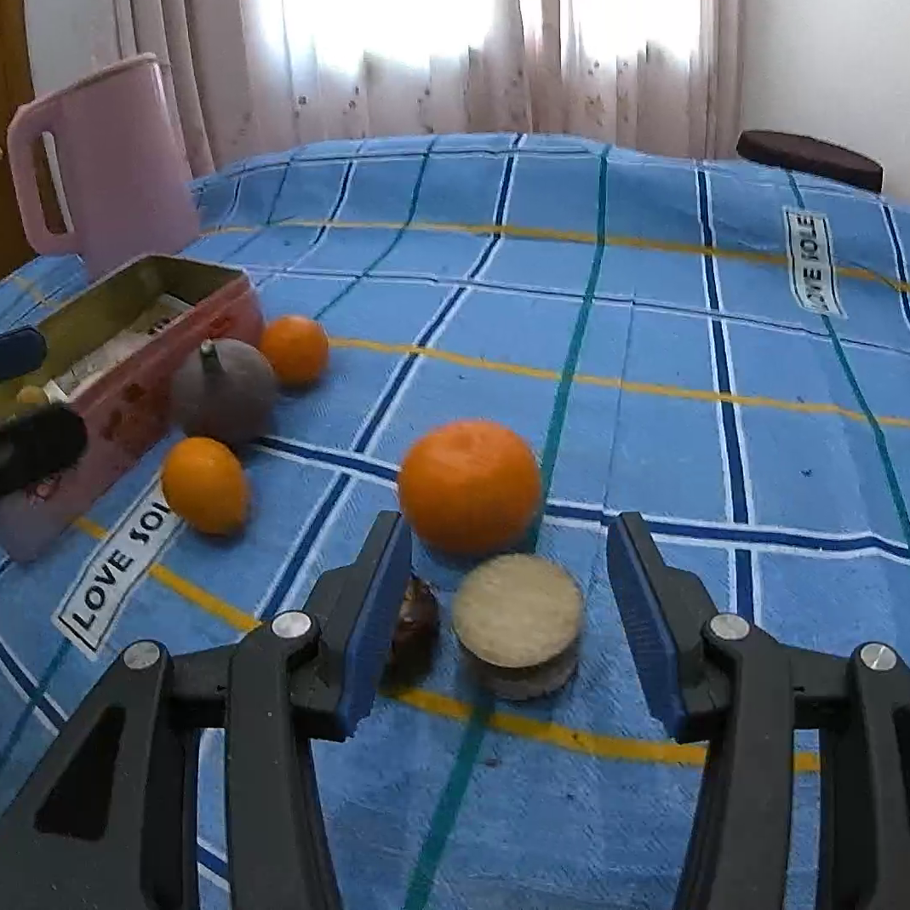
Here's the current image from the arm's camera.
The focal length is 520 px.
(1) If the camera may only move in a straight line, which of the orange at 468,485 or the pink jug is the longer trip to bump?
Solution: the pink jug
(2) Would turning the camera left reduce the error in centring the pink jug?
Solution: yes
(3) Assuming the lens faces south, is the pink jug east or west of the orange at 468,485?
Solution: east
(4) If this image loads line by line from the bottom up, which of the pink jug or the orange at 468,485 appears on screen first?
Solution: the orange
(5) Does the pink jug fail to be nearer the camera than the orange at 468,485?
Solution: yes
